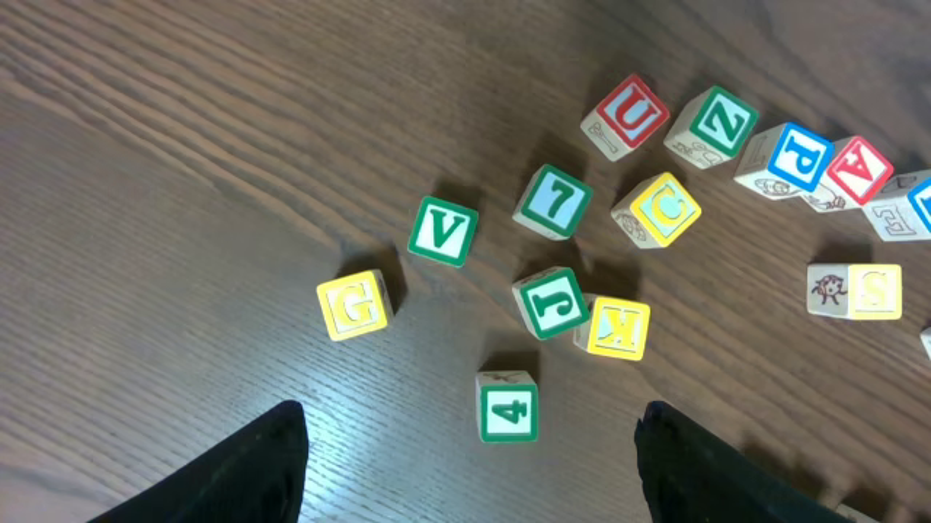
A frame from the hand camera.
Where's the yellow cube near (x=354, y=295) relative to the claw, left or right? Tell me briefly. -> From what I can see, left.
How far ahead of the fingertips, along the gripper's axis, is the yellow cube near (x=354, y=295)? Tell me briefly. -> 13.8 centimetres forward.
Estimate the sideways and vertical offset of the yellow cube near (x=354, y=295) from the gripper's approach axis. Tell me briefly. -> The gripper should go 5.8 centimetres left and 4.9 centimetres down.
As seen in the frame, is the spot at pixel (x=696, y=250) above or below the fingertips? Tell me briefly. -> The spot at pixel (x=696, y=250) appears above the fingertips in the frame.
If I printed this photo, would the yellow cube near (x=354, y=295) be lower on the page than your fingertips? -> No.
